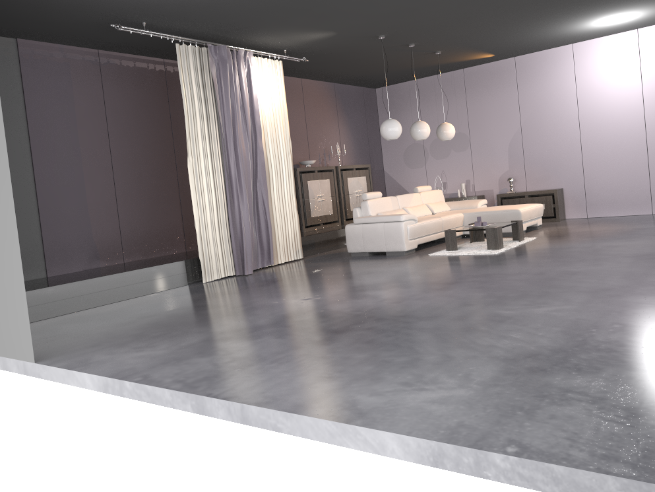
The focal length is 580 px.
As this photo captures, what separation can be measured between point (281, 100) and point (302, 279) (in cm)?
300

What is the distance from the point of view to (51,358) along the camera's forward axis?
4.00m

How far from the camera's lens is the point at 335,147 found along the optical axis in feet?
36.5

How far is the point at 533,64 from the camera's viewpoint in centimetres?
1030

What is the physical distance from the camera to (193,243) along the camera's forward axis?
835cm

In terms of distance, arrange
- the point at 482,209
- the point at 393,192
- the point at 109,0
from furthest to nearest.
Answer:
the point at 393,192
the point at 482,209
the point at 109,0

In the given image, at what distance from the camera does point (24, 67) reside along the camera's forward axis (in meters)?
6.49

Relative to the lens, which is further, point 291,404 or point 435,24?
point 435,24

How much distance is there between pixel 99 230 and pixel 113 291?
4.28ft

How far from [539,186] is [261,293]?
6.72 m

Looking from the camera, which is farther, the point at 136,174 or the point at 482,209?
the point at 482,209

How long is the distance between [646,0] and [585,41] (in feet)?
6.90

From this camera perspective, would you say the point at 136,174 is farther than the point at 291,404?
Yes

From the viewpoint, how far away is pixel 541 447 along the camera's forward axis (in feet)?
6.55

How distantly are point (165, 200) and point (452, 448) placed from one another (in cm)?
659

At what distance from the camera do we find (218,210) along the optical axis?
721 centimetres

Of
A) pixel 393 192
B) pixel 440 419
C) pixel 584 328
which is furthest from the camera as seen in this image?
pixel 393 192

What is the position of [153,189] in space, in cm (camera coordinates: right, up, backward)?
(-234, 76, -782)

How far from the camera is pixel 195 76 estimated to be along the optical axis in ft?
22.7

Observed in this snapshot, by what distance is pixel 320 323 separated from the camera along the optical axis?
4.19 metres

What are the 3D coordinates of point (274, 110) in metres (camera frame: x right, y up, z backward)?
(-0.74, 1.88, -8.06)

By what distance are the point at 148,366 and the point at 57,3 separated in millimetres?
3944

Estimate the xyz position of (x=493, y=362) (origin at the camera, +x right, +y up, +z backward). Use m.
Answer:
(0.82, -0.58, -2.92)
